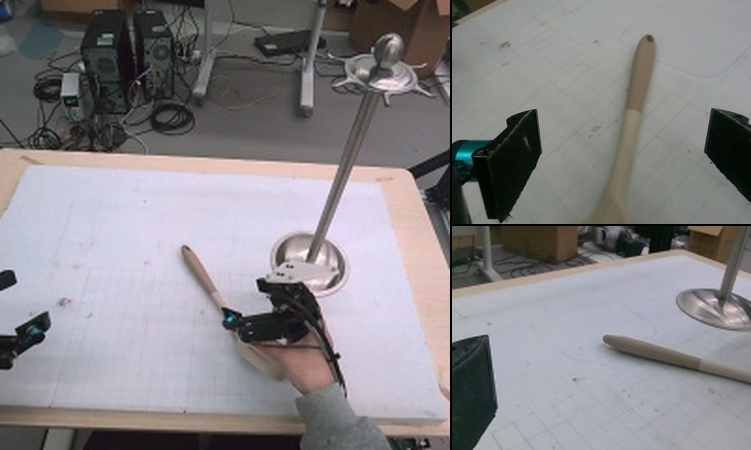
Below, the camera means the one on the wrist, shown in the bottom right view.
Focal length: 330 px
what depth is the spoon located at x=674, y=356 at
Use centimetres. approximately 37.5 cm
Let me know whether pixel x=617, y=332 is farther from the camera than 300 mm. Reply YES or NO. YES
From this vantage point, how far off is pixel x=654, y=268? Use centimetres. approximately 66.8 cm
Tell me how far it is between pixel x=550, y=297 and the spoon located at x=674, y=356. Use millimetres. approximately 228 mm
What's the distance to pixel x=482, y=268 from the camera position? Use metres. approximately 2.067 m
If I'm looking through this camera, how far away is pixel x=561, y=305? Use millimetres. approximately 485 mm
